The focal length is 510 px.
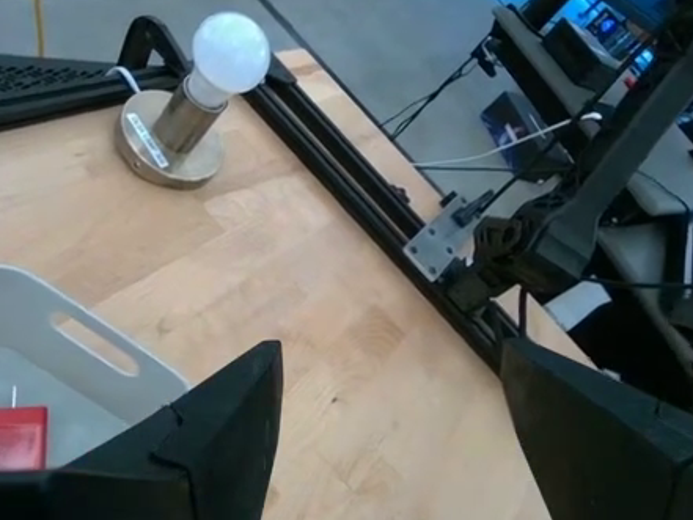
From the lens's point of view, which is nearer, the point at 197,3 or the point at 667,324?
the point at 667,324

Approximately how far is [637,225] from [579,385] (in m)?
0.95

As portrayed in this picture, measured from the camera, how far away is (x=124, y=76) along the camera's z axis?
0.47m

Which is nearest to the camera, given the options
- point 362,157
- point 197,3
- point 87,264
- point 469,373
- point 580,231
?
point 87,264

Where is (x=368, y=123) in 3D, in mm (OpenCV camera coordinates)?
(30, -190, 713)

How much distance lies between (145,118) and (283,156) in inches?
6.49

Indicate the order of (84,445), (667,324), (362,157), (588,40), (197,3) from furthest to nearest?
(197,3) → (588,40) → (667,324) → (362,157) → (84,445)

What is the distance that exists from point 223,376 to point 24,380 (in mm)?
288

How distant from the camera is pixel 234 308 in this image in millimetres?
426

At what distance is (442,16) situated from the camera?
155.45 inches

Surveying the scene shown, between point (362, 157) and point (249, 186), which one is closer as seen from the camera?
point (249, 186)

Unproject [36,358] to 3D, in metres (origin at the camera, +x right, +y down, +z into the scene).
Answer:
(-0.191, 0.061, 0.309)

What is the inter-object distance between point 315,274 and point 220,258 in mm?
97

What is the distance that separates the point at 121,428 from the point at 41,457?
0.06 meters

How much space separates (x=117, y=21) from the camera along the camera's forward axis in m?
1.86

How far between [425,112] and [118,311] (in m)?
2.66

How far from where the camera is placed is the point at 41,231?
36.9cm

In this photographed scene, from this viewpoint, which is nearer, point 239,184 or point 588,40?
point 239,184

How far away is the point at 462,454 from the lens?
18.85 inches

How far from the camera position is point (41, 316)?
11.01 inches

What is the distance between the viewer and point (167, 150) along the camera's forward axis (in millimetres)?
450

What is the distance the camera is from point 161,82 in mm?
494

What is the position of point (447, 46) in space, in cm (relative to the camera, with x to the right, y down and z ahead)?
(71.2, -151.6, 362.5)
